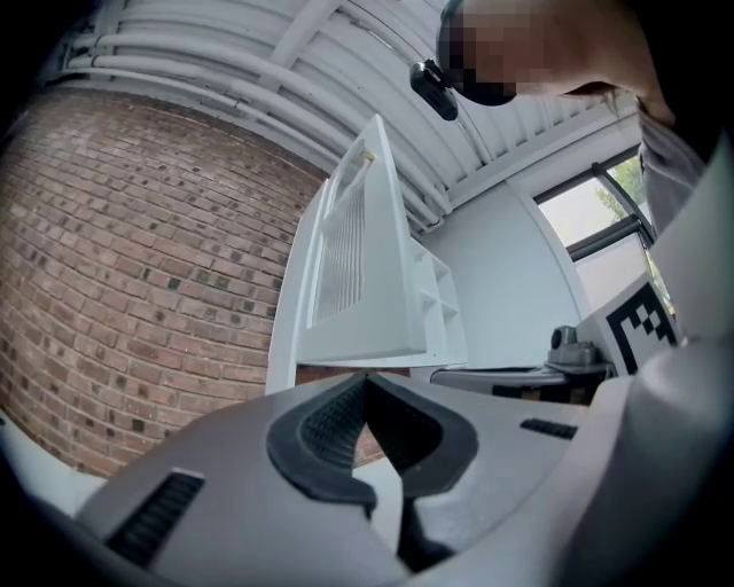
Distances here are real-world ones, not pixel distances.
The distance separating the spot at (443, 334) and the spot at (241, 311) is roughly 88.1 centimeters.
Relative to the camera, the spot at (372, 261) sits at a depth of 18.1 centimeters.
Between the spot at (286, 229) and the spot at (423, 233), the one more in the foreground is the spot at (286, 229).
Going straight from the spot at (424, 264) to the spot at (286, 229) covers 79.2 centimeters.
